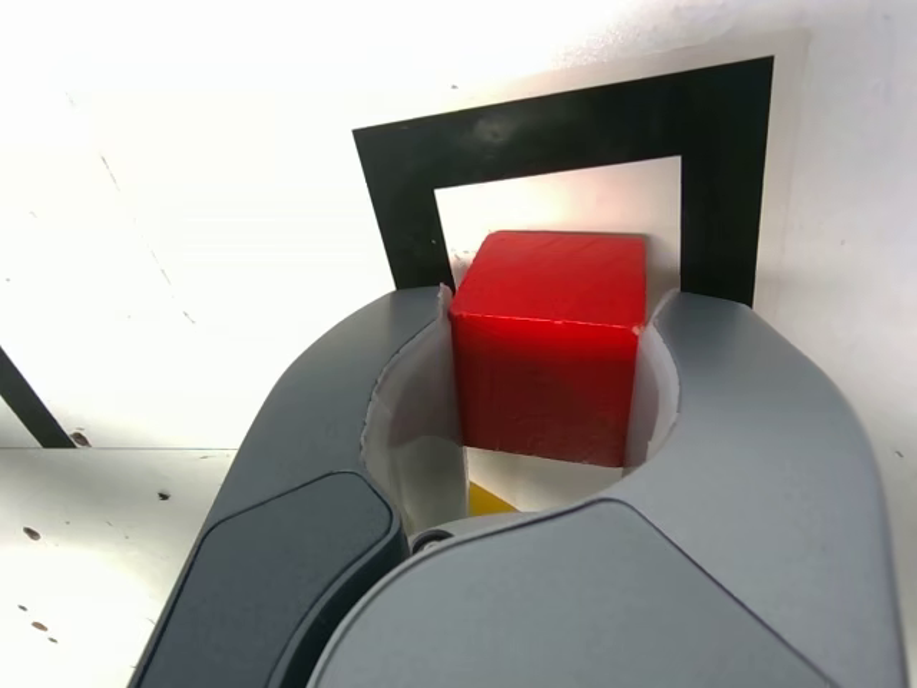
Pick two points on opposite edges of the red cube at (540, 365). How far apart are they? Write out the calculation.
Real size: about 5.6 cm
Endpoints: (528, 454), (559, 233)
Size in pixels = sqrt((559 - 528)^2 + (454 - 233)^2) = 223 px
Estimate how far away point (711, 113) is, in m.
0.12
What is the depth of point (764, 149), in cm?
12.7
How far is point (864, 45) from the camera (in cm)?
11.3
